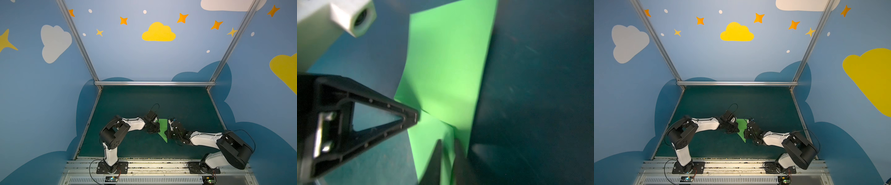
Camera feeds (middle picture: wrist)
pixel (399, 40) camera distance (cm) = 14.9
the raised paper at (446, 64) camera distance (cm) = 10.9
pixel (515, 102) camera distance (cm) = 8.2
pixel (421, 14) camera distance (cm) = 13.1
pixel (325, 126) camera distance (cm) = 7.3
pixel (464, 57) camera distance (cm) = 10.0
